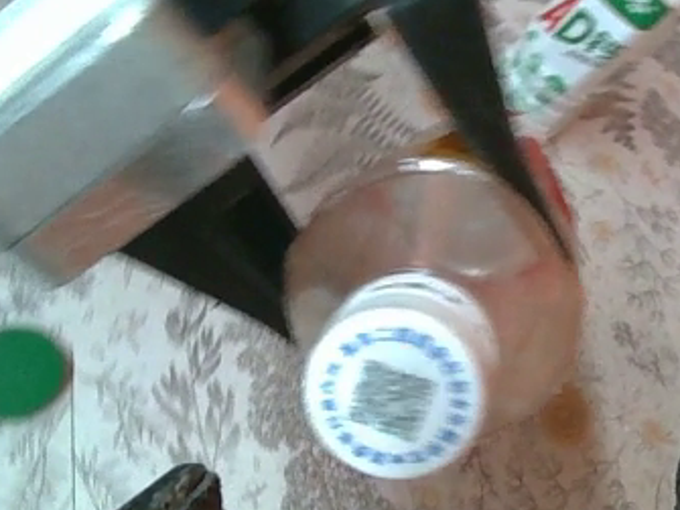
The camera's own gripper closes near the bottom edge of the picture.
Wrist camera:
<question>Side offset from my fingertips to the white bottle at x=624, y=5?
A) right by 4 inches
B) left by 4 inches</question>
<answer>A</answer>
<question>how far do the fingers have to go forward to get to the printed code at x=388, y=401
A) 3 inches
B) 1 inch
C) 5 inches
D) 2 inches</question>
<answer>B</answer>
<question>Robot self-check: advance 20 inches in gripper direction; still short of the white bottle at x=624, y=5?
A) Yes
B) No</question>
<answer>B</answer>
